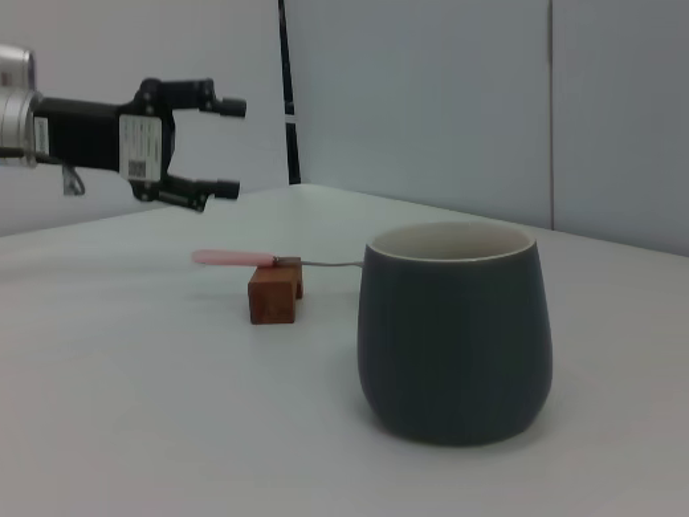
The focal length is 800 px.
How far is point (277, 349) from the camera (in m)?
0.52
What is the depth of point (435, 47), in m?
0.84
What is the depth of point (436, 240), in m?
0.43
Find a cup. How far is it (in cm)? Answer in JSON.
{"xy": [456, 333], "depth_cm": 36.5}
